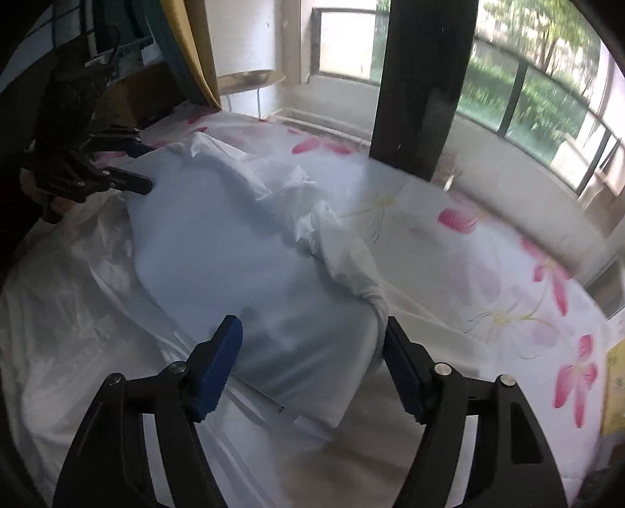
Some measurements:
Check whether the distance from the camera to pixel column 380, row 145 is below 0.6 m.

yes

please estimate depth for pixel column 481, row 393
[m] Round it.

approx. 0.06 m

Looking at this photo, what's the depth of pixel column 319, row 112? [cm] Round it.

approx. 167 cm

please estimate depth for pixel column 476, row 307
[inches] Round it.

approx. 7 in

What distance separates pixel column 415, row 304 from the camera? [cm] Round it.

approx. 17 cm

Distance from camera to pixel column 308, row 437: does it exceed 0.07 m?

yes

